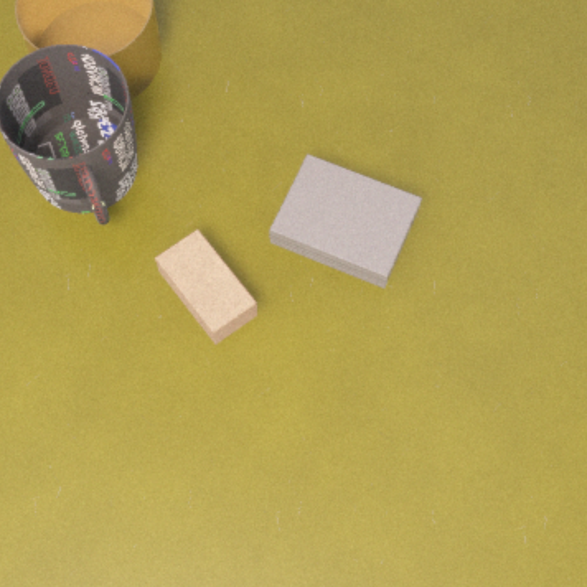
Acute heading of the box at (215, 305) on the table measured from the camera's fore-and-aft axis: 39°
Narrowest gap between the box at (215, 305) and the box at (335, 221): 5 centimetres
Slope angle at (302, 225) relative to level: 0°
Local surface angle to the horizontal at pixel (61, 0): 89°
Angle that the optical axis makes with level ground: 68°
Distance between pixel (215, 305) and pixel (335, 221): 12 centimetres
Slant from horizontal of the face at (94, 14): 0°
